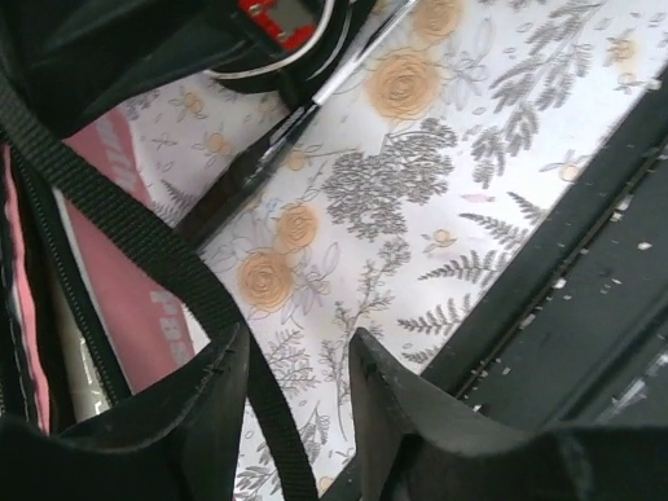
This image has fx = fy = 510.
Q: From fingertips to the black base rail seen at [612, 278], what's the distance?
A: 20 cm
Q: How far in front of the tool tip does the strap seen at [122, 215] sit along the tool axis, ignoring sideways offset?
A: 3 cm
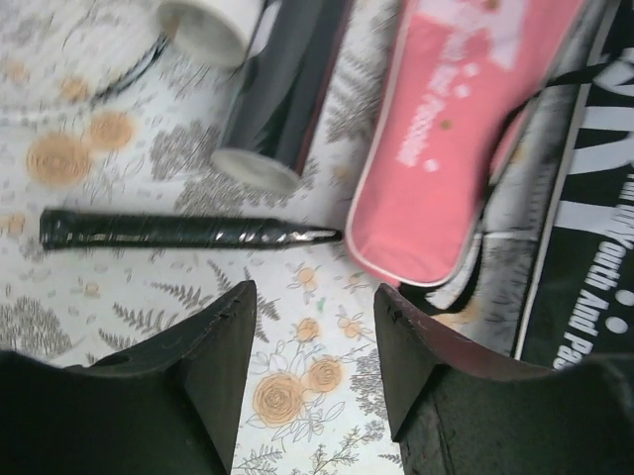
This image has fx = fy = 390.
Q: From fingertips to the black tube seen at [282, 90], what's the distance?
A: 17 cm
Q: How far in front of the tool tip does the racket handle seen at [188, 231] sit along the tool axis, ignoring sideways offset?
A: 10 cm
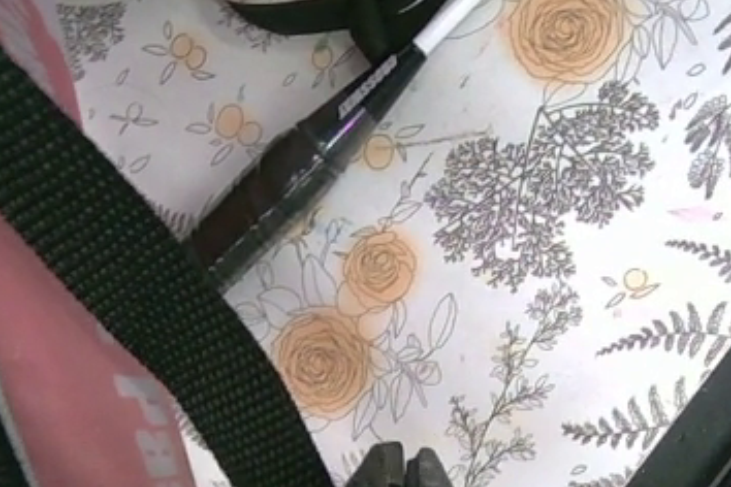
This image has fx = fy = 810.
Q: From fingertips to the dark racket handle seen at [298, 176], what's the distance?
A: 15 cm
